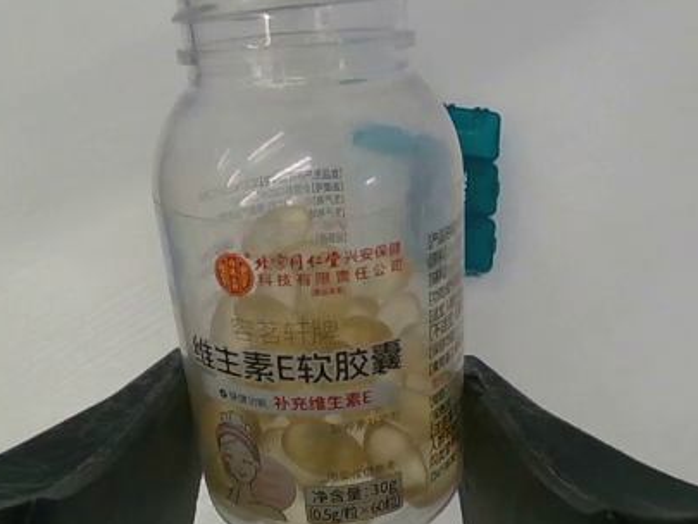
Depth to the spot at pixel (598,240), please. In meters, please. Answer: 0.359
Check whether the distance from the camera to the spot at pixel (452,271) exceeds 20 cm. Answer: no
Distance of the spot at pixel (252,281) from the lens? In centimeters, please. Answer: 9.4
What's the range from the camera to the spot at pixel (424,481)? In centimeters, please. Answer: 11.2
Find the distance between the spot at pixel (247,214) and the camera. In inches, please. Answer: 3.6
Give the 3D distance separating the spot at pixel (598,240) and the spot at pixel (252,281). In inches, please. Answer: 11.9
